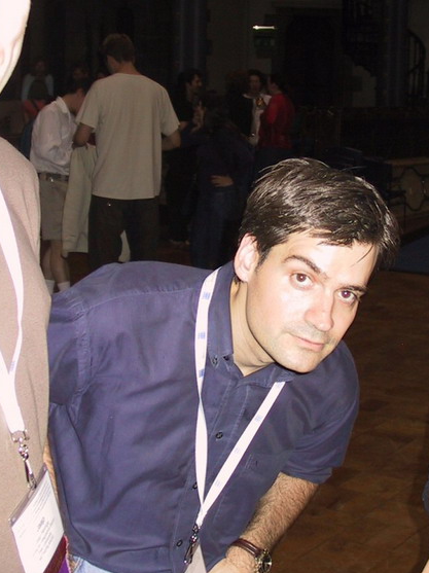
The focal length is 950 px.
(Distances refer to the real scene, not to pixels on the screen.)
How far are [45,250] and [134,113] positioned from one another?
1.31 m

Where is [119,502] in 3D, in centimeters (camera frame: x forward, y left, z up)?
(183, 18, -41)

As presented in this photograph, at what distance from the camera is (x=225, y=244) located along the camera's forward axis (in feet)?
23.4

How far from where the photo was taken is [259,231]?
72.1 inches

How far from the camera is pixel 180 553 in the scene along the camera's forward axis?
185 cm

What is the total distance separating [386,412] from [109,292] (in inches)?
137

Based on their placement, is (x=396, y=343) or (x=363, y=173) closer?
(x=396, y=343)

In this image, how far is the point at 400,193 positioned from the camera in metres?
11.0

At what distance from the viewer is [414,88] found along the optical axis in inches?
623

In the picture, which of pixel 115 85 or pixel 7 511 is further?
pixel 115 85

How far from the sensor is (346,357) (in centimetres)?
203

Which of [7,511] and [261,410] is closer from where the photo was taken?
[7,511]

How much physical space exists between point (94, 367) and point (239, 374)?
277 millimetres

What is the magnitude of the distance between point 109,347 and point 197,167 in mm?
6375

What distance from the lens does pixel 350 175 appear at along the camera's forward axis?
1863 millimetres

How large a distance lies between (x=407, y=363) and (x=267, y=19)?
1086cm

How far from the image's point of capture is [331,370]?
198cm

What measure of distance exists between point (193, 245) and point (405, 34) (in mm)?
7811

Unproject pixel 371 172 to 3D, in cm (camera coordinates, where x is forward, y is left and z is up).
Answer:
(956, -159, 115)

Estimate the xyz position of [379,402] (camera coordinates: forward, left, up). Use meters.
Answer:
(5.19, -0.89, -0.63)

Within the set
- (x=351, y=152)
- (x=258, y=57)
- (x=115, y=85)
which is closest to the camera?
(x=115, y=85)

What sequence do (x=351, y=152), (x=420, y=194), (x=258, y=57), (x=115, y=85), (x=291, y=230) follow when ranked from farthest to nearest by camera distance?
(x=258, y=57)
(x=420, y=194)
(x=351, y=152)
(x=115, y=85)
(x=291, y=230)

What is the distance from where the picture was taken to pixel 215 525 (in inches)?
75.2
